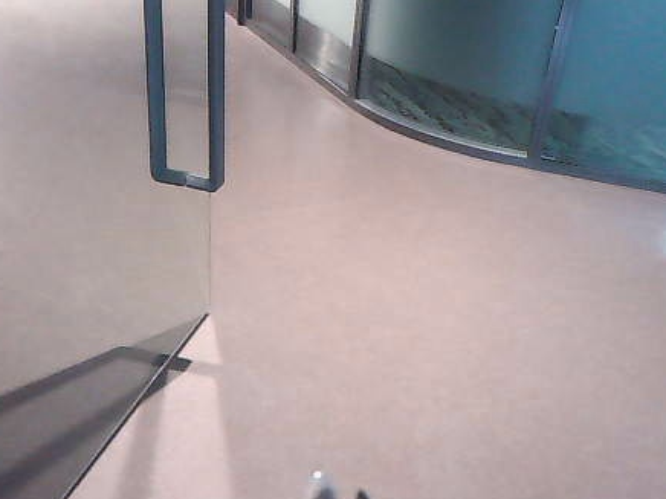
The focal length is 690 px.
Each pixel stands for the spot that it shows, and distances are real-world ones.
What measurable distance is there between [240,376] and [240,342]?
11.4 cm

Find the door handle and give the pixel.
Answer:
[216, 46]

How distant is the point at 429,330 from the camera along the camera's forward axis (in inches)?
64.69

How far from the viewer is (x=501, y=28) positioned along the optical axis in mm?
2495

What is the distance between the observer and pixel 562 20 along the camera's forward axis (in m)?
2.38

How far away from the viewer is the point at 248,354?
154.2cm

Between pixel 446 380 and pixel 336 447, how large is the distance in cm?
30.8

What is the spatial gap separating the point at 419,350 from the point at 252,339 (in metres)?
0.38

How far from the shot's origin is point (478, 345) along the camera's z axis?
160.3 centimetres

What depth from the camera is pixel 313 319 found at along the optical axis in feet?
5.45

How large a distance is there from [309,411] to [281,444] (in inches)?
3.99

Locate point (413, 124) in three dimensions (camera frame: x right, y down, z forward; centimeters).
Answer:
(33.2, -52.1, 285.3)

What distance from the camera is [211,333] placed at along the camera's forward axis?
5.258 feet

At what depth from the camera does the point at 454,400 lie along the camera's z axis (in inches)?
56.32

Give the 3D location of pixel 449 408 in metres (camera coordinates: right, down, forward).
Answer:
(0.240, 0.327, 1.411)
